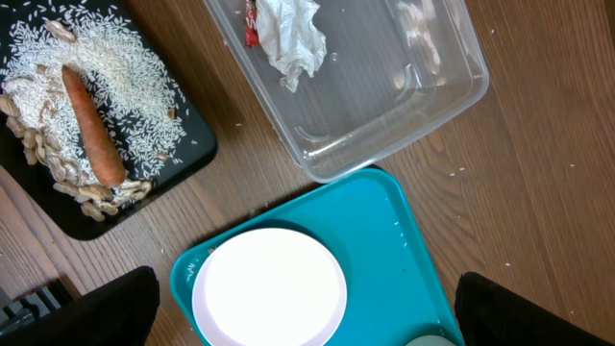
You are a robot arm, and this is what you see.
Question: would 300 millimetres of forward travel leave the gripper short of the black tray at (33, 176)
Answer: no

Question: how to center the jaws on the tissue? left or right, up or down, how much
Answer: 14 millimetres to the left; 52 millimetres up

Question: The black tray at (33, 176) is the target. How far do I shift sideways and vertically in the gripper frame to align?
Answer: 280 millimetres to the left; 68 millimetres down

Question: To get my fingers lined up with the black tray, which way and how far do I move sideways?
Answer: 280 millimetres to the left

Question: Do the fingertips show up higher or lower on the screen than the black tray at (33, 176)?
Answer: lower

